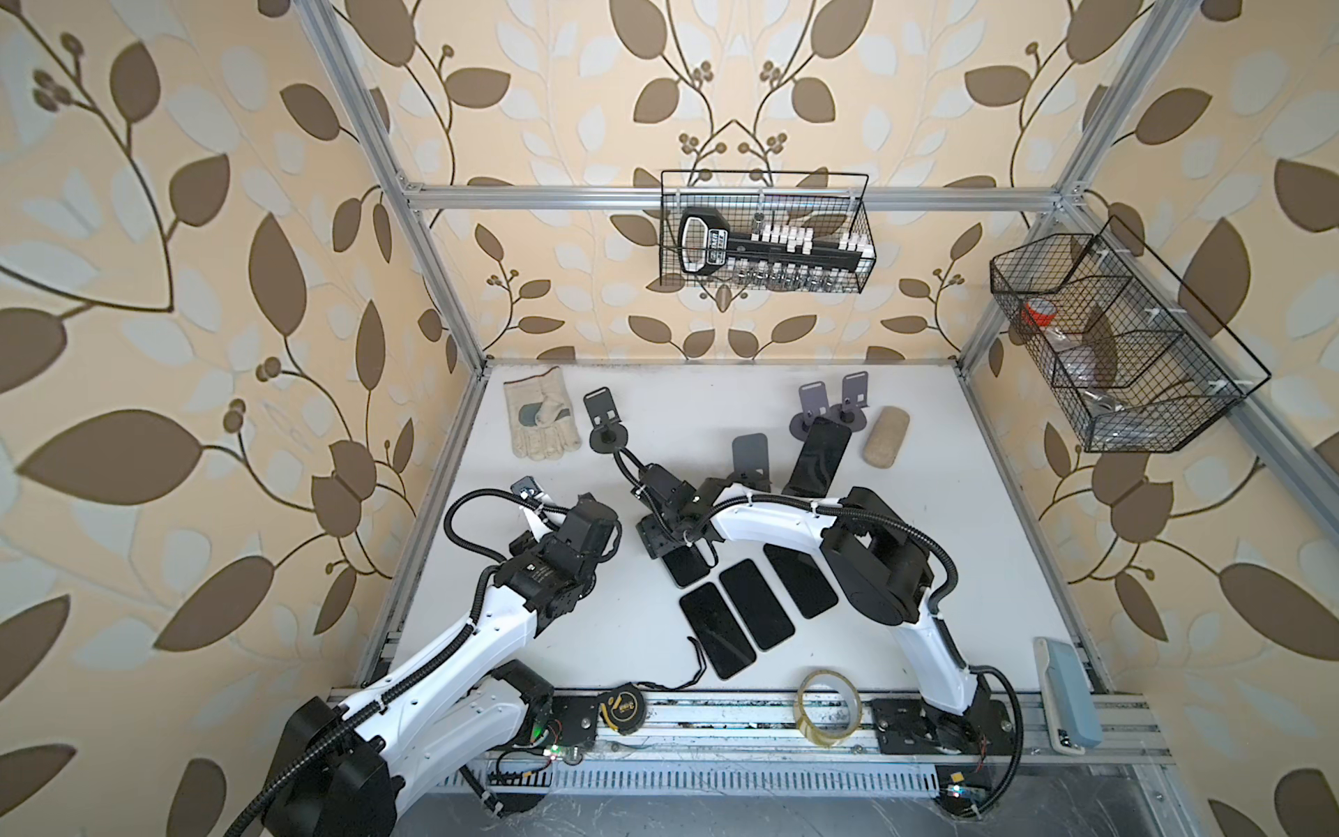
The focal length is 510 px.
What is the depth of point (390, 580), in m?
0.95
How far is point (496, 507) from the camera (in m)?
0.70
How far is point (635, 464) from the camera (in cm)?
83.8
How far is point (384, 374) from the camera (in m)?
0.92
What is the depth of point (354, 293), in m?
0.84
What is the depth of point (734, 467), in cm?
93.6
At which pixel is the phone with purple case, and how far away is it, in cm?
(706, 612), 86.6 cm
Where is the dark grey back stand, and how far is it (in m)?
(609, 434), 1.097 m
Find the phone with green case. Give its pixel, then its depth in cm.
(744, 583), 88.9 cm
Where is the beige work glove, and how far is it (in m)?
(539, 408), 1.124 m
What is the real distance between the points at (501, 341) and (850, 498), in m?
0.96
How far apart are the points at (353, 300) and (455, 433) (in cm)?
39.9
